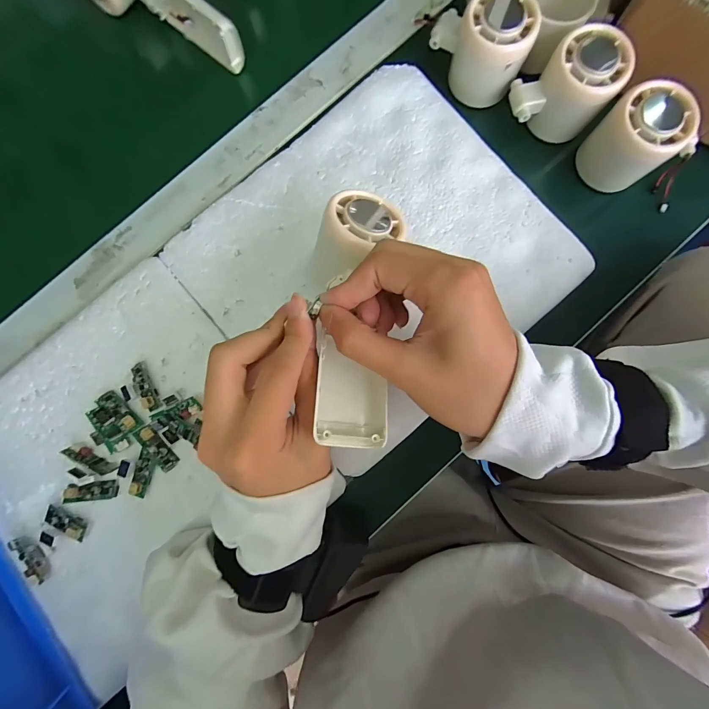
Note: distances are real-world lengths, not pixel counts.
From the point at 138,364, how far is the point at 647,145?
0.415 m

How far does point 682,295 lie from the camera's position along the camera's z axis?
252mm

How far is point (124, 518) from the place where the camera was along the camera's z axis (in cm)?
26.1

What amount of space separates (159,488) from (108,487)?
0.038 meters

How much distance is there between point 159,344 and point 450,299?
9.20 inches

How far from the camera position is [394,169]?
11.35 inches

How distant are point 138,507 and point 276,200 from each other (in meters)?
0.268

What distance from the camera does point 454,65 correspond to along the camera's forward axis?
0.284m

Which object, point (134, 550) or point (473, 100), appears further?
point (473, 100)

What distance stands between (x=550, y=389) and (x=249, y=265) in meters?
0.235

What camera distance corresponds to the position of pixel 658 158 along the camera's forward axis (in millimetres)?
250

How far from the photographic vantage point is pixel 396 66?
289 mm

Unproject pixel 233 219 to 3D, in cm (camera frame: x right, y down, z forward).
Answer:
(-10.1, -11.2, 28.1)

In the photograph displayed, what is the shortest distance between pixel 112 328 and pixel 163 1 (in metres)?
0.286

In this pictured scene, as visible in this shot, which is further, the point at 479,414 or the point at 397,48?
the point at 397,48

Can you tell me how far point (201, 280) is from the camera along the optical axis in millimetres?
279

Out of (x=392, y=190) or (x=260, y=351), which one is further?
(x=392, y=190)

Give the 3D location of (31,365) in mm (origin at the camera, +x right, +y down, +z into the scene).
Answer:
(-265, 9, 278)

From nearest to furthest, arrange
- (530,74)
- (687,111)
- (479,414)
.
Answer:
(479,414) < (687,111) < (530,74)

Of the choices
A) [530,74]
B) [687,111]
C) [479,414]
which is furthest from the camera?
[530,74]

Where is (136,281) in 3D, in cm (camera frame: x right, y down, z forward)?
(-17.9, -6.0, 27.7)

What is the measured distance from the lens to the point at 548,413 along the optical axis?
16.3 centimetres

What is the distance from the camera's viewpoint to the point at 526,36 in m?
0.249
